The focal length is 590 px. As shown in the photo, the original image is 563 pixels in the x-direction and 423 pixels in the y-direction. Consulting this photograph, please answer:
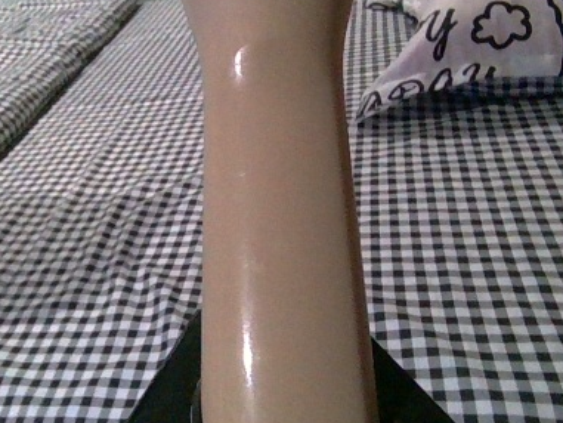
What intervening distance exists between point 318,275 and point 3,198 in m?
0.883

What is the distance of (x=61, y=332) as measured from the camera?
0.596 metres

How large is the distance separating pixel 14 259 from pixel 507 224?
580 mm

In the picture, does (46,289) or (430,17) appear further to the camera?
(430,17)

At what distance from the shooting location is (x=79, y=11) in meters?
1.503

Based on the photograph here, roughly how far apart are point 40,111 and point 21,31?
41.7cm

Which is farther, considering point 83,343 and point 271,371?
point 83,343

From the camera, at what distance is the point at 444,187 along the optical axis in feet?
2.340

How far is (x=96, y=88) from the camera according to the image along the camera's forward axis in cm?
117.8

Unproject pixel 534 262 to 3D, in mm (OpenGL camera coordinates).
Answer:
(240, -49, -589)

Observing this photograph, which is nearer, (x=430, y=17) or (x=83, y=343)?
(x=83, y=343)

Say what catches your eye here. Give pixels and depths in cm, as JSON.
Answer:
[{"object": "pinkish-beige brush handle", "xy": [275, 135], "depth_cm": 8.9}]

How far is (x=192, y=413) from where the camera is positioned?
0.247 feet

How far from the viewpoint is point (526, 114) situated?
0.814 meters

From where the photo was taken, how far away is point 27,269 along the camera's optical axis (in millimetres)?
693

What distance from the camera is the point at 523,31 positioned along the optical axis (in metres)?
0.768

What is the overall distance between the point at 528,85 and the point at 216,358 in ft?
2.704

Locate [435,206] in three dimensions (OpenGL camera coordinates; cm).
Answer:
(17.1, 0.6, -68.3)
